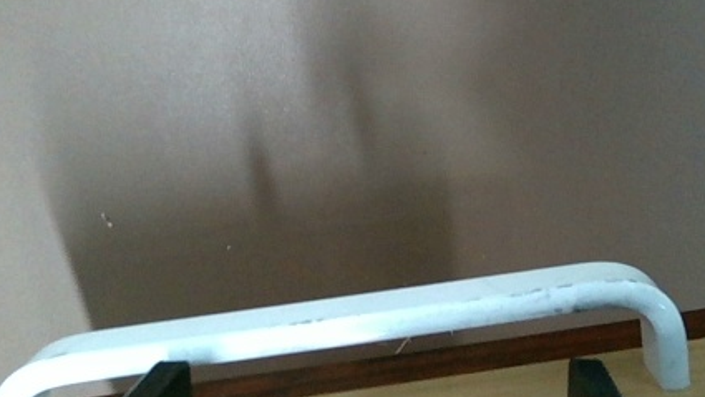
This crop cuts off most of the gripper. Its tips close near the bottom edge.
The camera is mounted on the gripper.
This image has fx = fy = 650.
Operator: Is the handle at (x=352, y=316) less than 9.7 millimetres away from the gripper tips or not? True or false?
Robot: false
